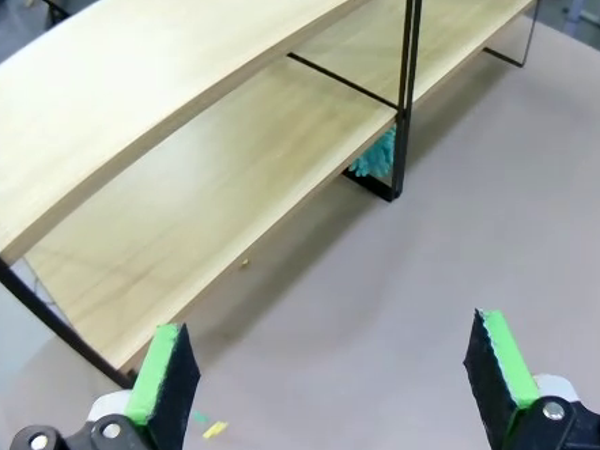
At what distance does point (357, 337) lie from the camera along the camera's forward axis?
555mm

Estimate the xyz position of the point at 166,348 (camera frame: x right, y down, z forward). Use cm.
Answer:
(-3.6, 3.3, 12.7)

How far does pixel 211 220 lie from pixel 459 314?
0.307m

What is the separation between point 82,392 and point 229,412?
0.186 m

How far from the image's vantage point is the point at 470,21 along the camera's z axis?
2.088 ft

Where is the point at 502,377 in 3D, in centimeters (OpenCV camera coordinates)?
(4.8, 3.7, 10.7)

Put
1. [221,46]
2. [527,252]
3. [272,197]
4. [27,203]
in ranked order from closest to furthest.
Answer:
[27,203]
[221,46]
[272,197]
[527,252]

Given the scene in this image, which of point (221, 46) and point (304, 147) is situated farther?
point (304, 147)

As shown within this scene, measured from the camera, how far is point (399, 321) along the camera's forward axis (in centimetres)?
56.1

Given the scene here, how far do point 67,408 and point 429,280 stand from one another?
47.0 centimetres

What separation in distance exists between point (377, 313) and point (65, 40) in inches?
17.26

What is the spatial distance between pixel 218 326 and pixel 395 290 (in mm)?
217

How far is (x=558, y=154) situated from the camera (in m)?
0.687

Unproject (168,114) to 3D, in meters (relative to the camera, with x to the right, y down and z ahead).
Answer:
(-0.082, -0.067, 0.293)

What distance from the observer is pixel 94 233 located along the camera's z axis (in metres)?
0.471

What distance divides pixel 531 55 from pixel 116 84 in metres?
0.802

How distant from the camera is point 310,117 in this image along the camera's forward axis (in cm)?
54.0

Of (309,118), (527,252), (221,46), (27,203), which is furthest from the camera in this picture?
(527,252)

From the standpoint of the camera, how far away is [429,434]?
48.1 cm

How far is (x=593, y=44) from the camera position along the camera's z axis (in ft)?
6.992

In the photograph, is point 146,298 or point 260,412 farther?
point 260,412

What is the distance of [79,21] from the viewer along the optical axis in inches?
14.81

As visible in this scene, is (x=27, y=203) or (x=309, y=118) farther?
(x=309, y=118)
